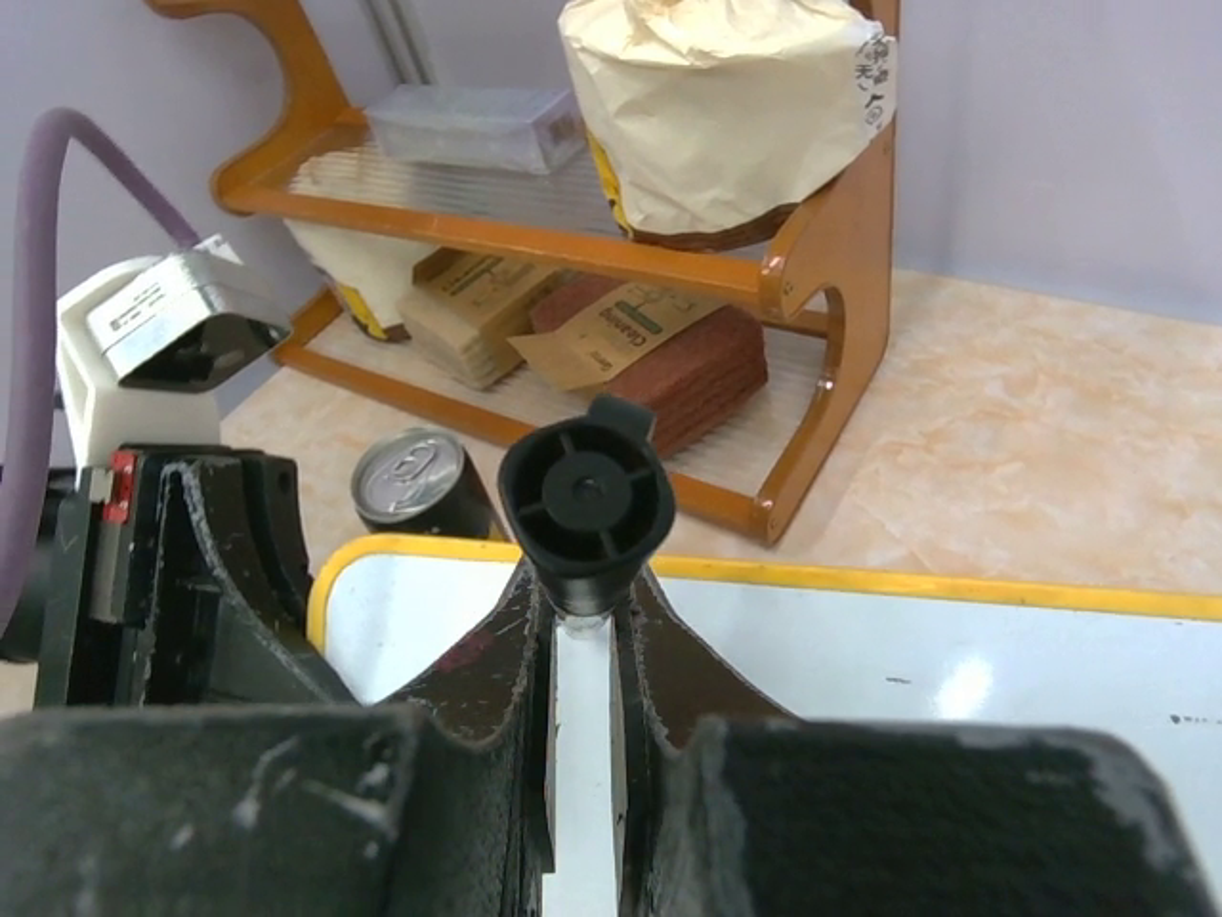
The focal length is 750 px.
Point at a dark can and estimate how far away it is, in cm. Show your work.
Location: (417, 486)
Endpoints: (354, 476), (481, 486)
Size in pixels = √((481 - 354)² + (486 - 476)²) = 127 px
Physical size ≈ 5.8 cm
Depth = focal length × physical size / size in pixels = 750 × 5.8 / 127 = 34.3 cm
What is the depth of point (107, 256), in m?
0.559
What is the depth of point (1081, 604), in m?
0.180
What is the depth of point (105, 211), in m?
0.548
